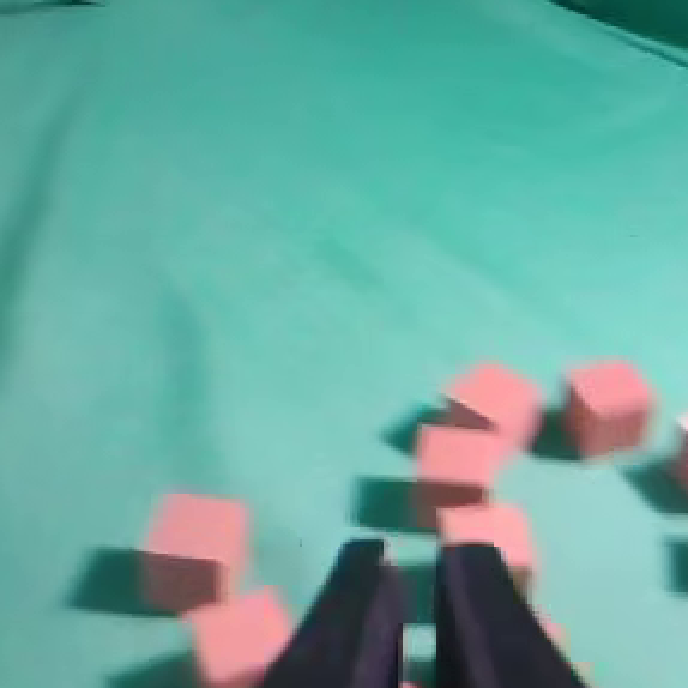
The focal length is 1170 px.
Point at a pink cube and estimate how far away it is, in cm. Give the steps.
Position in the image: (195, 542)
Endpoints: (142, 553), (245, 553)
Size in the image = 245 - 142 = 103 px
Physical size ≈ 3.6 cm
Distance = focal length * physical size / size in the image = 1170 * 3.6 / 103 = 40.9 cm
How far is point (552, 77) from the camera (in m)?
0.838
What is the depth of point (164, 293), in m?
0.599
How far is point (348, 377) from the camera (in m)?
0.540
